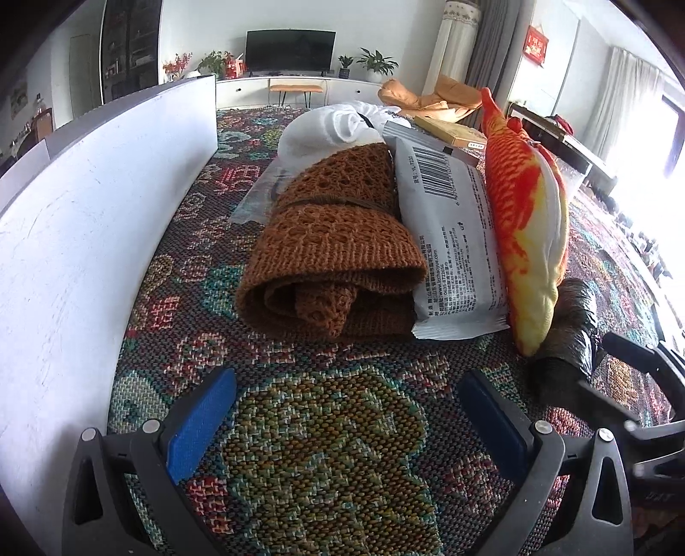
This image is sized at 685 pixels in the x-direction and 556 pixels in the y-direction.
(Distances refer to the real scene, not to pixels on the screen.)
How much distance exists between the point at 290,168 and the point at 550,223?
0.593 ft

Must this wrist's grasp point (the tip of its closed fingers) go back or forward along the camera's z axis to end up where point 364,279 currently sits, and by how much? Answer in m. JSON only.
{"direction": "back", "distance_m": 0.022}

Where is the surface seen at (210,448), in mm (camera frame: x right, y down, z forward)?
(-57, 65, 87)

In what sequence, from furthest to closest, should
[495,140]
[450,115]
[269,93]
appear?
1. [269,93]
2. [450,115]
3. [495,140]

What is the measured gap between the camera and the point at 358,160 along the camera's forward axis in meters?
0.13

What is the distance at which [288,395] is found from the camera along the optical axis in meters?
0.11

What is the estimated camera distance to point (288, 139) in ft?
0.54

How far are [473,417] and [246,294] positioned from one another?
0.342 feet

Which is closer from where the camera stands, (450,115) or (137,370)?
(137,370)

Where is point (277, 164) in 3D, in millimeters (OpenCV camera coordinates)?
(-61, -116, 211)

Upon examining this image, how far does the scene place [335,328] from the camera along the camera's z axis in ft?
0.34

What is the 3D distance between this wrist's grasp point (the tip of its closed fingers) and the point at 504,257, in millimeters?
109

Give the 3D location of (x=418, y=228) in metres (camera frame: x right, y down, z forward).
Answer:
(0.035, -0.032, 0.123)

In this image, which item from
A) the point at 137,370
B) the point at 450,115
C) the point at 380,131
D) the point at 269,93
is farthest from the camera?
the point at 269,93

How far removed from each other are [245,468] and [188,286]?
0.10 metres

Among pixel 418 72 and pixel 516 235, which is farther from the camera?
pixel 418 72

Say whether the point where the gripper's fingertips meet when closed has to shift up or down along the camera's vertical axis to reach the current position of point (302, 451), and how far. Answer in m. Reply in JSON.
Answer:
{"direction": "down", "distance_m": 0.030}

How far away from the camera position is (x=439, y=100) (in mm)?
1714

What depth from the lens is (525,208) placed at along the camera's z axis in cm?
11.6

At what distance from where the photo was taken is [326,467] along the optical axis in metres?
0.09

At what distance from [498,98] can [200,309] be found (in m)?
2.88

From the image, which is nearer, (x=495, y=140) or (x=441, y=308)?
(x=441, y=308)

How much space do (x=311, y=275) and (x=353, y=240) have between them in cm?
2.2

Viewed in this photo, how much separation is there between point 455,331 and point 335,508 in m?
0.10

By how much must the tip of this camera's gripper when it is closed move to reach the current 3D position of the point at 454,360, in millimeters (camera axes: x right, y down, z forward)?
(59, 1, 1)

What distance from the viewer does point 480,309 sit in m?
0.13

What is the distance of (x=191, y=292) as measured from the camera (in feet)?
0.44
